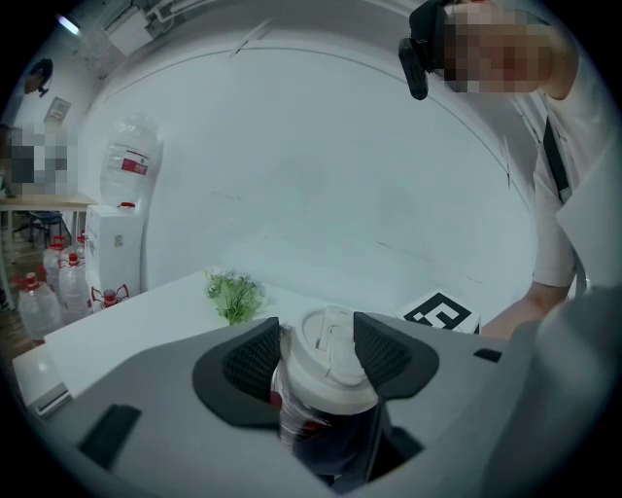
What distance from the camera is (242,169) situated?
0.580 metres

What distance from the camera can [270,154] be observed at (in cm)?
57.9

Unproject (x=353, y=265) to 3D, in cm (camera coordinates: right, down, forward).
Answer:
(17.6, 8.3, 63.9)

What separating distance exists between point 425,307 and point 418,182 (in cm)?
74.1

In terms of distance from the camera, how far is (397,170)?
608 millimetres

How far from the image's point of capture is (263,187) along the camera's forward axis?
0.593 meters

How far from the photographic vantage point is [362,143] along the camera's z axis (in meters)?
0.589

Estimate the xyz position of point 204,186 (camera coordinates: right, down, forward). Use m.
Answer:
(-0.522, -0.288, 0.578)

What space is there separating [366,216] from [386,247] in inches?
6.78

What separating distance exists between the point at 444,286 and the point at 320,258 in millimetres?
763

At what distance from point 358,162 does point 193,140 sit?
0.860m

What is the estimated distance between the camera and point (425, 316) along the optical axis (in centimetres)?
12.9

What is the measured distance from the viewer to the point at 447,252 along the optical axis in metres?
0.659

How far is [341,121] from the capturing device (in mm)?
574

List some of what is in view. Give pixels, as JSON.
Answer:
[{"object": "lid", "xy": [329, 356]}]
